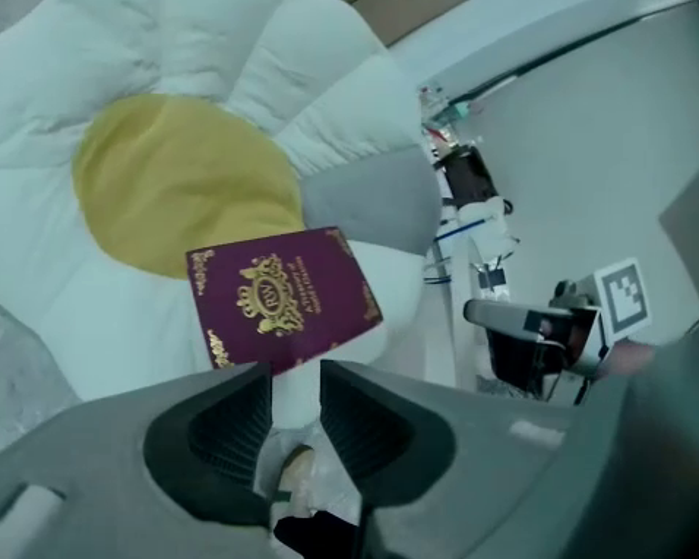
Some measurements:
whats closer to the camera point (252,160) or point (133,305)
point (133,305)
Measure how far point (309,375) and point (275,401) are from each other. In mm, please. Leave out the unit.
59
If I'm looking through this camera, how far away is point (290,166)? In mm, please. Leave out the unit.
425
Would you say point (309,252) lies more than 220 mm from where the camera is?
yes
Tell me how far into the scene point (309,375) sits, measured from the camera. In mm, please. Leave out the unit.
302
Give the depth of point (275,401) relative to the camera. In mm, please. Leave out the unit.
267
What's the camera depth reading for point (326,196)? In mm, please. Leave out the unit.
447
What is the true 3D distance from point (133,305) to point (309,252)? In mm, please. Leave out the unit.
229
